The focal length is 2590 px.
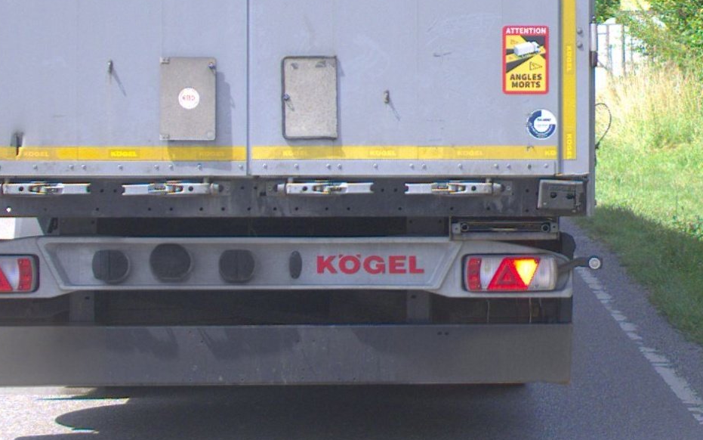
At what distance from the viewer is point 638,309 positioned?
16.4 metres

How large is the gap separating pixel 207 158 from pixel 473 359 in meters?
1.22

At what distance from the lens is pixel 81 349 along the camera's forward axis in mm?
9682

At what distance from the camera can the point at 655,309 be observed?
644 inches

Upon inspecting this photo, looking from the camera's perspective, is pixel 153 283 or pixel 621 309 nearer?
pixel 153 283

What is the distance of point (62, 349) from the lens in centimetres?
963

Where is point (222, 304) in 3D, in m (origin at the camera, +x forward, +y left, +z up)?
(10.53, 0.52, -0.34)

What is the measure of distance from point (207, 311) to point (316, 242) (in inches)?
195

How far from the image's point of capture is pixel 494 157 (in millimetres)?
9315

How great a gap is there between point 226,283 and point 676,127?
30.3 m

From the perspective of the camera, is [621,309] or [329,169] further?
[621,309]

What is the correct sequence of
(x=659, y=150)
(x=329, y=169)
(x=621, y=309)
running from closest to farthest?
(x=329, y=169) → (x=621, y=309) → (x=659, y=150)

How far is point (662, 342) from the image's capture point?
14.5 meters

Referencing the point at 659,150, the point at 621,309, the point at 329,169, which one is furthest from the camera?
the point at 659,150

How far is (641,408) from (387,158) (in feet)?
9.34

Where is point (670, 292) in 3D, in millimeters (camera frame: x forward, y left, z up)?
(17245, -2128, -479)

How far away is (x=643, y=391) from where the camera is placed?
12325mm

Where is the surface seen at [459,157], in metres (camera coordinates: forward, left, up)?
(9.32, -0.39, 0.22)

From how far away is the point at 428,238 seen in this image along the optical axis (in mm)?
11767

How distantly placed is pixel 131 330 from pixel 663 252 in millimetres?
10473

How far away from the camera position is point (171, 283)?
9.58 m

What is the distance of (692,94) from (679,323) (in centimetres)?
2482
